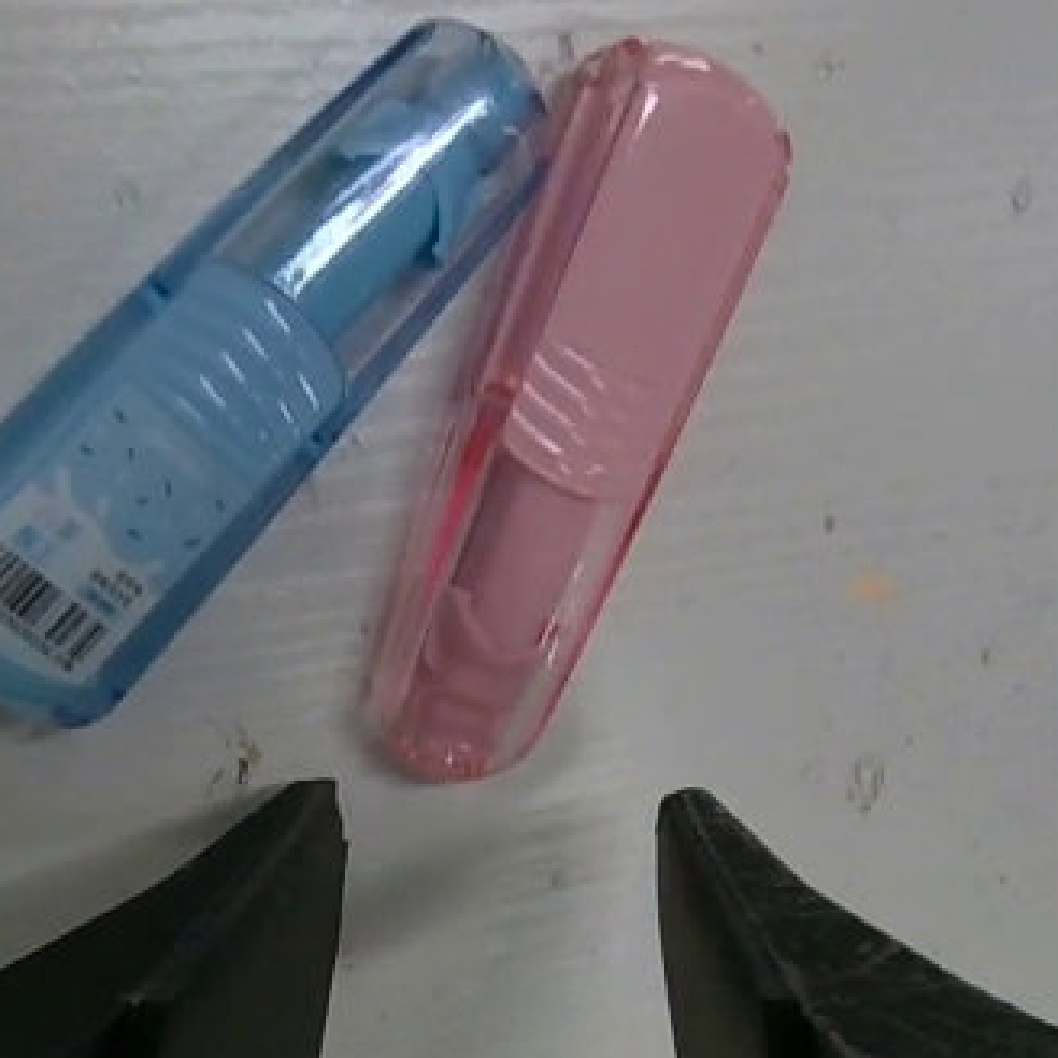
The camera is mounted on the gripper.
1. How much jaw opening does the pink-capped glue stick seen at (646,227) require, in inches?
1.0 in
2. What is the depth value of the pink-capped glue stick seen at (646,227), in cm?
14.0 cm
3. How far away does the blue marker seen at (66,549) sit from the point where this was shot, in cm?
12.2 cm
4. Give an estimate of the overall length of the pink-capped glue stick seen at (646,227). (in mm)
88 mm
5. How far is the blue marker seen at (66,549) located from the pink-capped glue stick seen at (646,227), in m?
0.071 m
